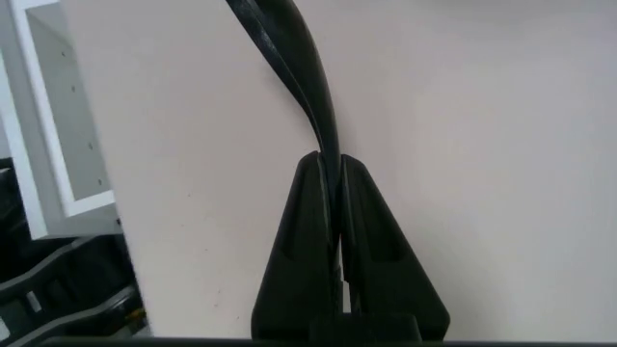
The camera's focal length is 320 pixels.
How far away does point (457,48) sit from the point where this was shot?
20.5 cm
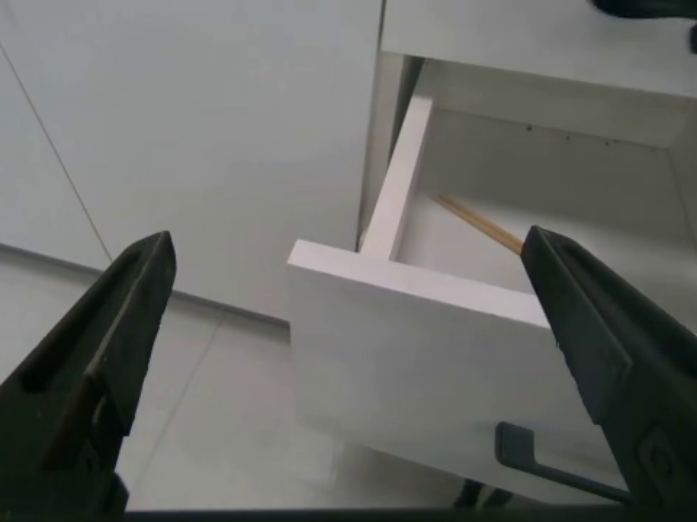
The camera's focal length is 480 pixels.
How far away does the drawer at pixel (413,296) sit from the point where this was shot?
22.2 cm
